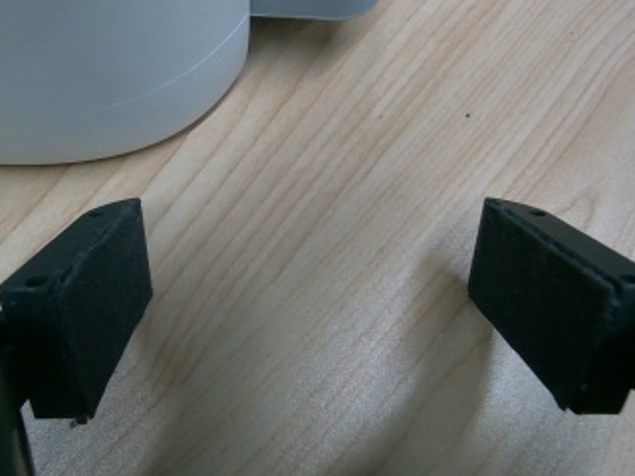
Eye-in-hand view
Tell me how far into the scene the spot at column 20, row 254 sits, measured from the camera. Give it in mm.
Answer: approximately 100 millimetres
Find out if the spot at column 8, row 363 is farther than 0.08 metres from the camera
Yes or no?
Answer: no
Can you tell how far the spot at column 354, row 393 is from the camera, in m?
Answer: approximately 0.094 metres
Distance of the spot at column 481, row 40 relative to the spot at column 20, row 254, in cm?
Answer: approximately 15.0 centimetres
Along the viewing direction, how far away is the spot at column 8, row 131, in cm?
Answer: approximately 9.6 centimetres
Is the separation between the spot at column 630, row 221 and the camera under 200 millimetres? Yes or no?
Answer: yes
